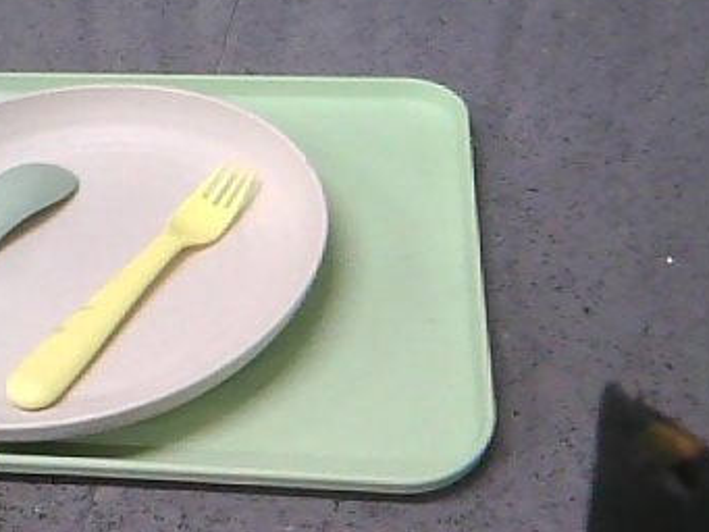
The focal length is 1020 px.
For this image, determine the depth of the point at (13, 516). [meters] 0.36 meters.
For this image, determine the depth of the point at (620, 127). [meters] 0.55 meters.
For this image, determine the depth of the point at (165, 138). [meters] 0.52 meters.
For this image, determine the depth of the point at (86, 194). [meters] 0.49 meters.
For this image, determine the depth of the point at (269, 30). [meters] 0.63 meters.
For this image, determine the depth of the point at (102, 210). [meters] 0.48 meters.
